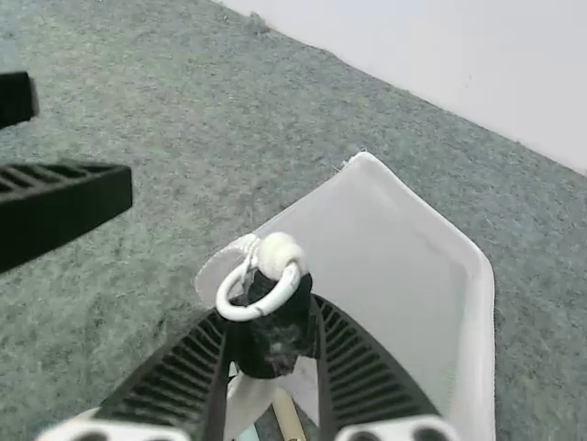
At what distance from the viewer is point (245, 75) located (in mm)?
423

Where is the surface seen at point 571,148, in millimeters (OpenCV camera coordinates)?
(240, -65, 369)

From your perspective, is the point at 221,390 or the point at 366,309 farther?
the point at 366,309

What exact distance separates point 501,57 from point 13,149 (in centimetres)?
41.4

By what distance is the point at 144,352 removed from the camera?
0.781ft

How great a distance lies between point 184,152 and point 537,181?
304mm

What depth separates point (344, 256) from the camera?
28.0 cm

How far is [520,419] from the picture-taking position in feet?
0.775

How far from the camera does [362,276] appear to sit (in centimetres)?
26.9

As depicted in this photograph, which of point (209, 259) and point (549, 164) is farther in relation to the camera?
point (549, 164)

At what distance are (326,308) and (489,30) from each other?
13.34 inches

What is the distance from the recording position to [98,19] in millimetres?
453

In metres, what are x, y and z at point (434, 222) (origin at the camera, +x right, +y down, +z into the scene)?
(0.102, 0.001, 0.318)

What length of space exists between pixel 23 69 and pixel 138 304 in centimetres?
28.4

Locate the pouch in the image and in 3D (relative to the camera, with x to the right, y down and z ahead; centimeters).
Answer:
(394,248), at (6.7, 2.0, 29.8)

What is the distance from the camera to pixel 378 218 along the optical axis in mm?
322

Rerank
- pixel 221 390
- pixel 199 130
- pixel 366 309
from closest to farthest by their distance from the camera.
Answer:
pixel 221 390
pixel 366 309
pixel 199 130

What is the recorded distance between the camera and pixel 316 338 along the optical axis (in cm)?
11.8
